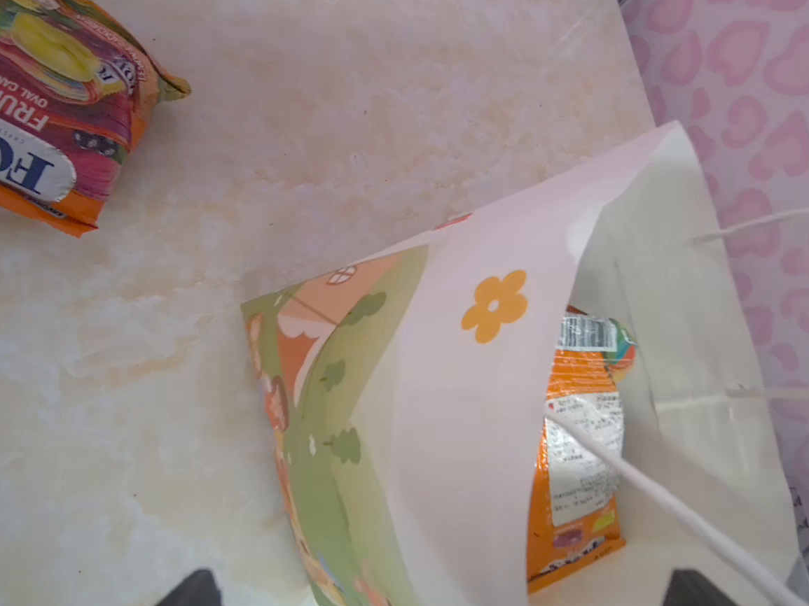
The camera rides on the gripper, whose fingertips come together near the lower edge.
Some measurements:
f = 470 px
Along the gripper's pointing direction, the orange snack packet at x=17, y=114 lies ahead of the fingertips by 23.3 cm.
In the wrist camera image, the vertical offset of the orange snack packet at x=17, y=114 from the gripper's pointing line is 6.8 cm up.
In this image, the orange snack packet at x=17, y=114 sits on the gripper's left.
